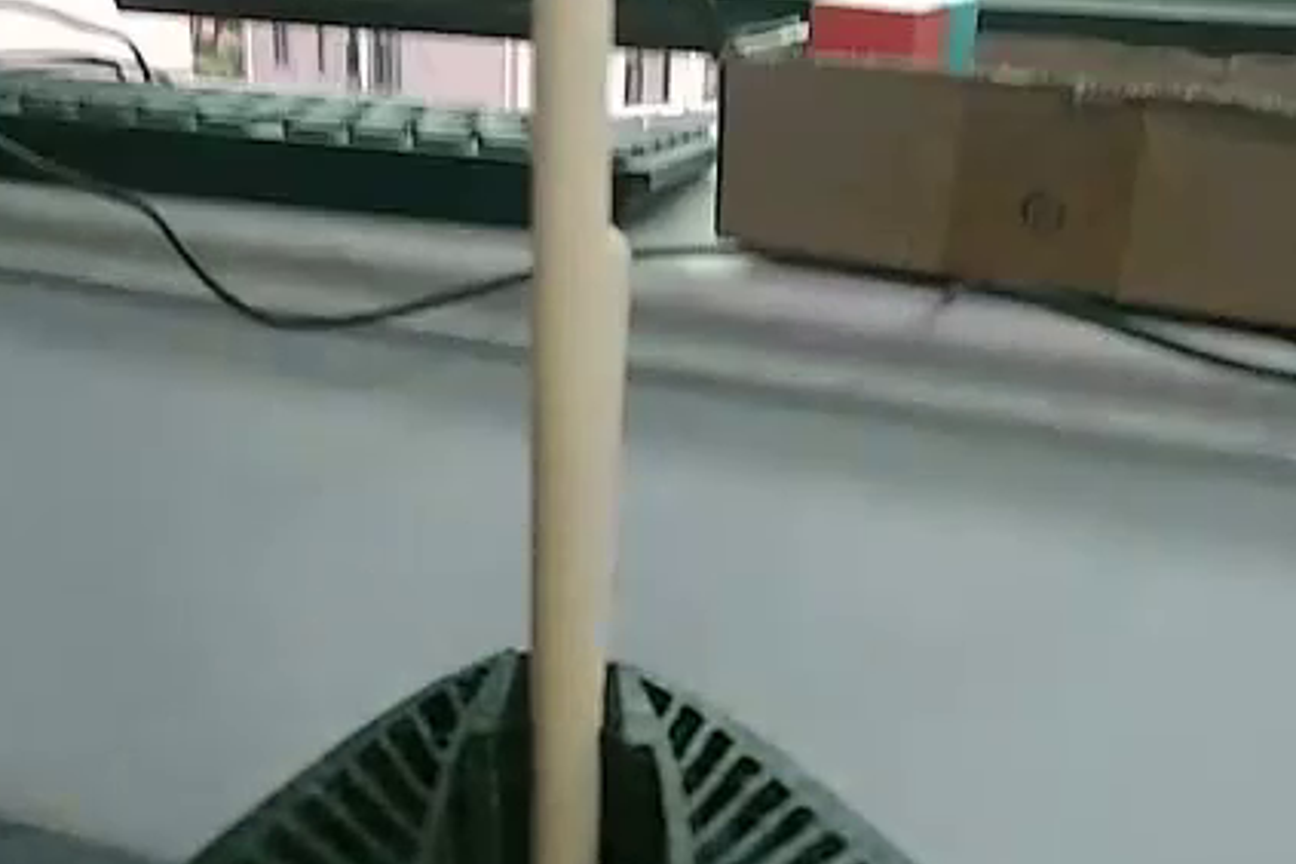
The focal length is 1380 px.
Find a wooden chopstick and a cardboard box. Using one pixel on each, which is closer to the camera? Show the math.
Wooden chopstick: at (565, 151), depth ≈ 10.8 cm
Cardboard box: at (1110, 197), depth ≈ 31.3 cm
Compare the depths: 10.8 < 31.3
Closer to the camera: wooden chopstick
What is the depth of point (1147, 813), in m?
0.387
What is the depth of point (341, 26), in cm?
78.2
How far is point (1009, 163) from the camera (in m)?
0.321
